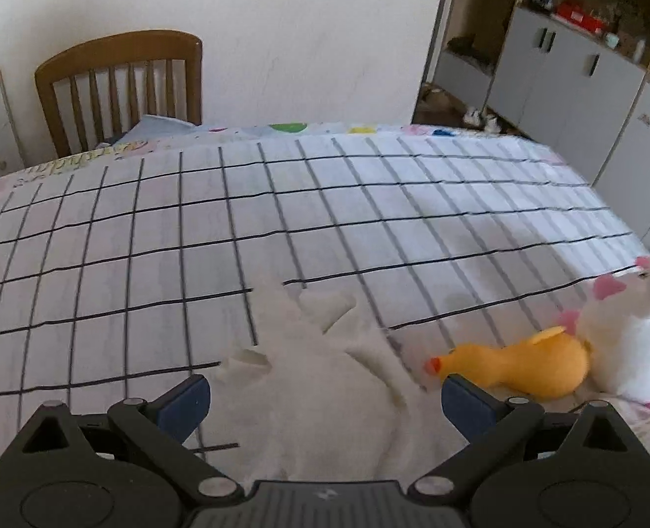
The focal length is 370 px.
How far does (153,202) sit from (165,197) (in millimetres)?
11

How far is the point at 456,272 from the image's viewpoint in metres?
0.259

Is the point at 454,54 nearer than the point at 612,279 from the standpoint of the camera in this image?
No

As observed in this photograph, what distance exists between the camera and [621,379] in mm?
166

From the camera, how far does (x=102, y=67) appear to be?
676 mm

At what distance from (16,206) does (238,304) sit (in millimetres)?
260

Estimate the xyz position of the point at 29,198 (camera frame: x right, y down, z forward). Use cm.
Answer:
(-28.3, -6.9, 26.8)

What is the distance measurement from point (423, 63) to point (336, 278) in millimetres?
1130

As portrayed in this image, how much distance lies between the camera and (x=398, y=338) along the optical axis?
8.46 inches

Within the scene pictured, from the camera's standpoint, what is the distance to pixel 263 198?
292 mm

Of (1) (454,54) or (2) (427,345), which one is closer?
(2) (427,345)

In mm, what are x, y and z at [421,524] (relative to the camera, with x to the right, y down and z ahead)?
(15, 39, 44)

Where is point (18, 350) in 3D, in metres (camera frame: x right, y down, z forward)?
(-0.198, 0.051, 0.172)

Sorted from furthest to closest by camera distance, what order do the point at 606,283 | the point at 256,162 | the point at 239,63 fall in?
the point at 239,63 → the point at 256,162 → the point at 606,283

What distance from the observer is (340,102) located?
1100 millimetres

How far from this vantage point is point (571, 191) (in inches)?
15.33

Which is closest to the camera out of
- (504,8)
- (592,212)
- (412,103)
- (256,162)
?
(256,162)

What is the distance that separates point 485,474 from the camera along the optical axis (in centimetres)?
5.7

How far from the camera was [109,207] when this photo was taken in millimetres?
267

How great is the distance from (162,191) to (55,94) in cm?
78.0

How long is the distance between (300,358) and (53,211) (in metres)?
0.254

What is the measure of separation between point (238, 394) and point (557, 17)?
2.446 metres

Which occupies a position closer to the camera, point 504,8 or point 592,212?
point 592,212
